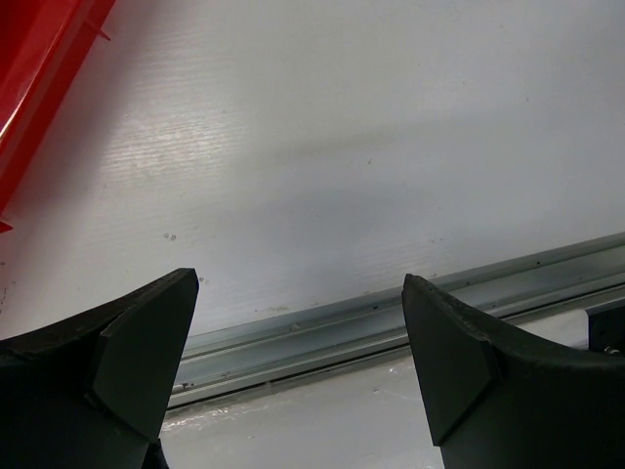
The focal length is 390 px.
State the lateral offset of the metal rail at 391,308 with respect to the gripper tips.
A: left 7 cm
B: right 7 cm

B

Along the approach direction, how far is the metal rail at 391,308 past the fingertips?
A: 5 cm
B: 2 cm
C: 9 cm

C

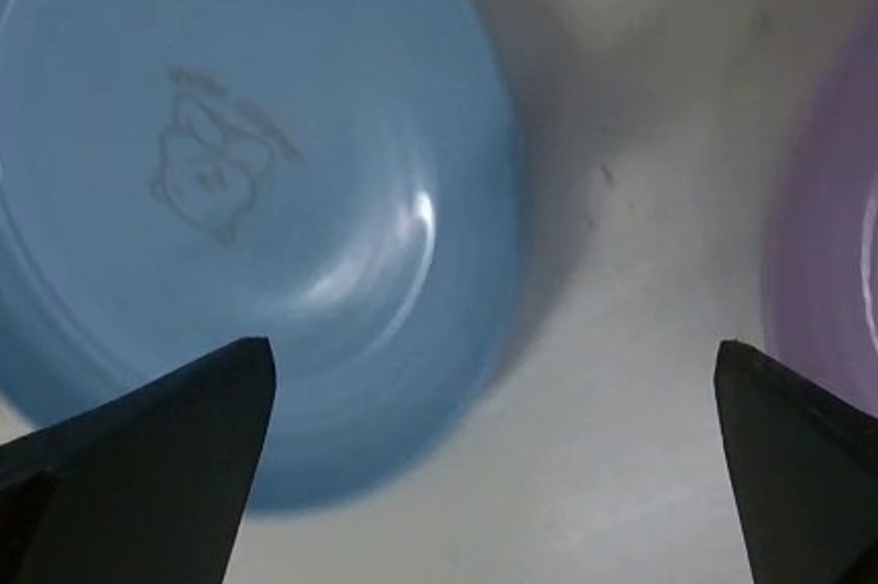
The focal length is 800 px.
State the lateral offset of the blue plate at 180,165 with respect to the gripper tips.
A: right 10 cm
B: left 10 cm

B

Along the approach direction, how far is the blue plate at 180,165 past the fingertips?
A: 2 cm
B: 1 cm
C: 4 cm
D: 9 cm

D

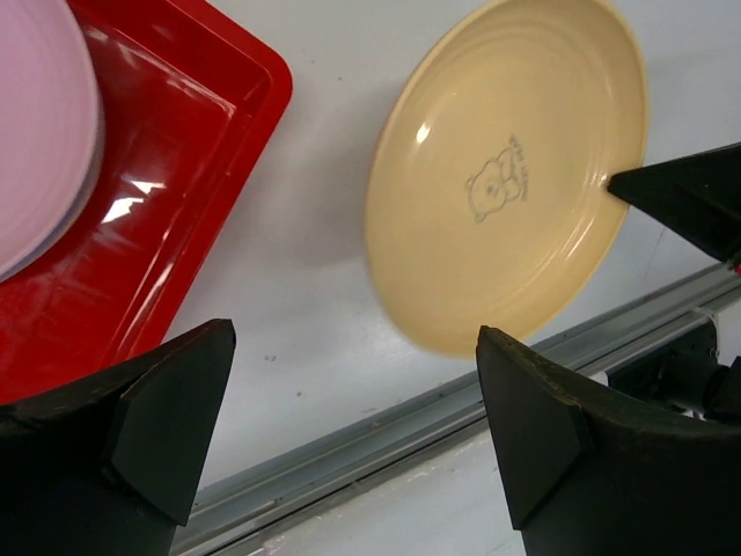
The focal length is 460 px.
State the lateral offset of the pink plate at 35,127 with respect to the gripper tips.
A: right 16 cm
B: left 16 cm

B

Along the approach direction, how far is the pink plate at 35,127 past the fingertips?
A: 11 cm
B: 7 cm

A

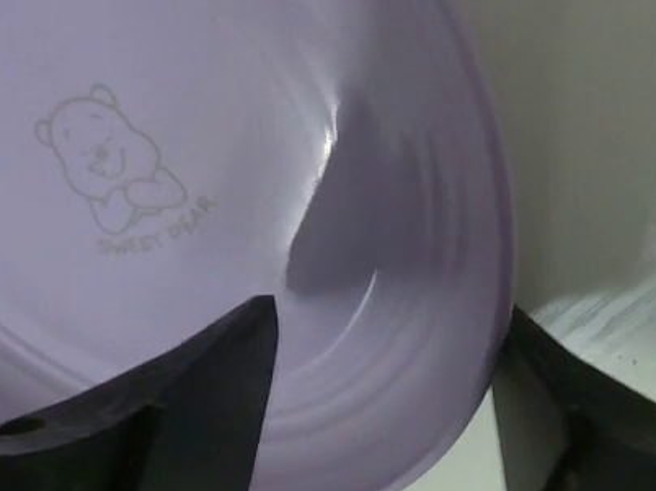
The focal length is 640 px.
State the lateral offset of the purple plate at 162,121 with respect to the gripper tips.
A: right 5 cm
B: left 5 cm

B

Along the approach direction, how far is the purple plate at 162,121 past the fingertips in cm? Roughly is fine.

3 cm

